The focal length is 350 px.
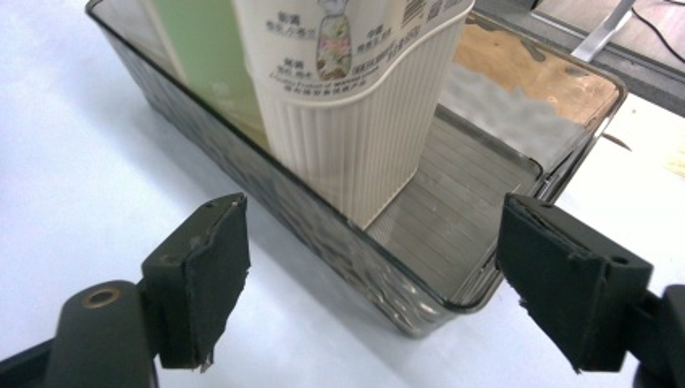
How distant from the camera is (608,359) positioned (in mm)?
68

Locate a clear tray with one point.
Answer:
(388, 303)

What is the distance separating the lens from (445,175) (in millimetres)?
234

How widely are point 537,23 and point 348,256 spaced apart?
1.571m

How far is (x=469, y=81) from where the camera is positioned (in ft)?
0.772

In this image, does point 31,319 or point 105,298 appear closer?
point 105,298

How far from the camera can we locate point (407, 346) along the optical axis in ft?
0.597

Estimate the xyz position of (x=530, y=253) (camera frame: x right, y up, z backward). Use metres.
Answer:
(0.045, -0.014, -0.083)

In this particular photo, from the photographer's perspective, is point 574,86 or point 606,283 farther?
point 574,86

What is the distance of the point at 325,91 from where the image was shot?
4.02 inches

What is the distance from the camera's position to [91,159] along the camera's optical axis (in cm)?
24.0

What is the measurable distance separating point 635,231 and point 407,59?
19.8cm

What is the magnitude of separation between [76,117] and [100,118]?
0.018m

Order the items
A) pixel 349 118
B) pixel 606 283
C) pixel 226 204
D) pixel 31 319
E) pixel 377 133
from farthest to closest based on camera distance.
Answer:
pixel 31 319 > pixel 377 133 > pixel 349 118 > pixel 226 204 > pixel 606 283

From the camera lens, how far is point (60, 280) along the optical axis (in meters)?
0.198

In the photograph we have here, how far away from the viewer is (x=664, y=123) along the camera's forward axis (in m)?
0.288

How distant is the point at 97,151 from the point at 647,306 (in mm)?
293

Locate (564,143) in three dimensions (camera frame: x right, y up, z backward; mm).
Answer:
(135, 31, -212)

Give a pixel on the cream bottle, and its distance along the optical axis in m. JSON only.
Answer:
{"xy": [356, 105], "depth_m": 0.112}

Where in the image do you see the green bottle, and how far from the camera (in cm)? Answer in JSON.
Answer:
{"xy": [214, 65], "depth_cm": 14.8}
